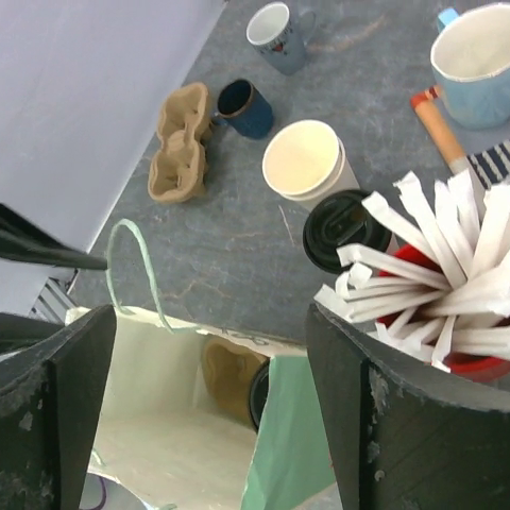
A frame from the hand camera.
From the image, the width of the dark blue mug is estimated at 63 mm.
The depth at the dark blue mug is 589 mm.
In real life, the dark blue mug is about 92 mm long.
The vector from the red cup located at <480, 369> to the dark blue mug located at <244, 108> has a length of 438 mm.
